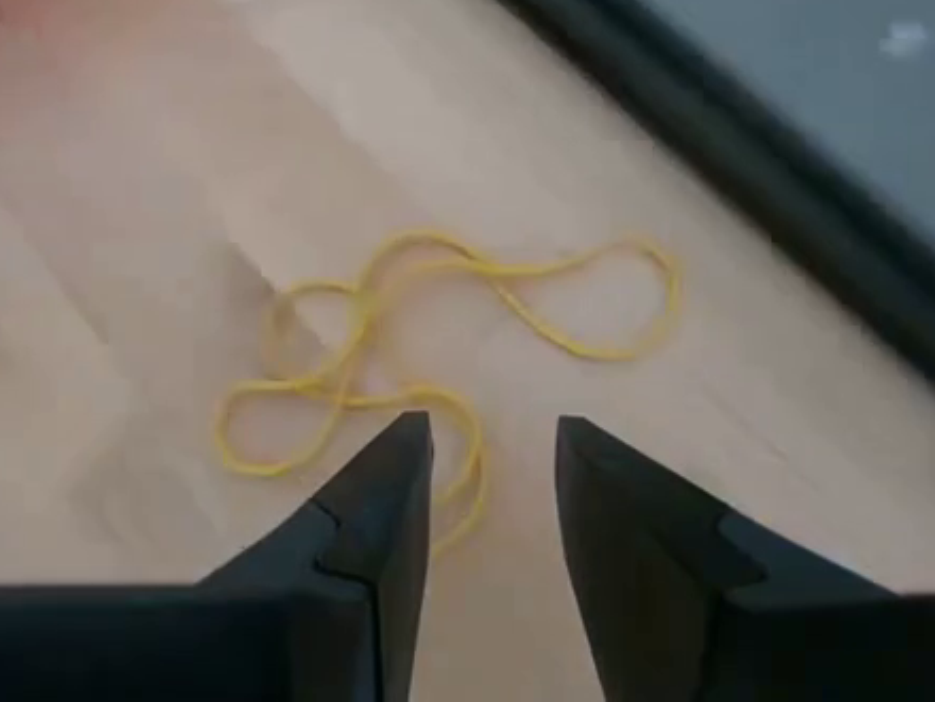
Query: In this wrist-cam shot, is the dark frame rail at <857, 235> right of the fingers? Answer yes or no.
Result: Yes.
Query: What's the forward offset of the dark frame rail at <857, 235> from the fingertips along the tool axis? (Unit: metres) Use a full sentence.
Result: Counting only the direction the gripper points, the dark frame rail at <857, 235> is ahead of the jaw tips by 0.081 m.
